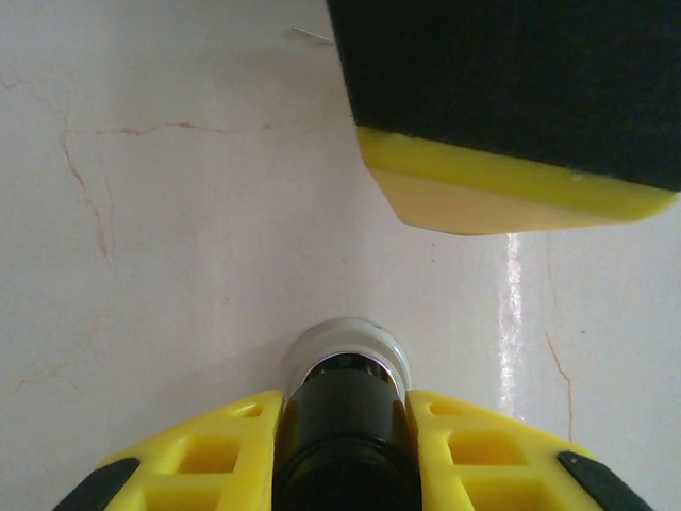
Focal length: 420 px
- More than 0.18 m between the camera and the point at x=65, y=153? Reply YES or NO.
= NO.
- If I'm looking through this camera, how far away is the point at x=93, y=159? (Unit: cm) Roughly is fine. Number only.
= 12
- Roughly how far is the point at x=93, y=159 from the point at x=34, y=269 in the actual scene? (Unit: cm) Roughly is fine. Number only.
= 4
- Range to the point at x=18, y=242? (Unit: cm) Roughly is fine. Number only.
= 12
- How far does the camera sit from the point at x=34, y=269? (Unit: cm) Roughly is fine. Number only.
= 12
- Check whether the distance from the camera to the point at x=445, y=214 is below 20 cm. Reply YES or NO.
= YES.
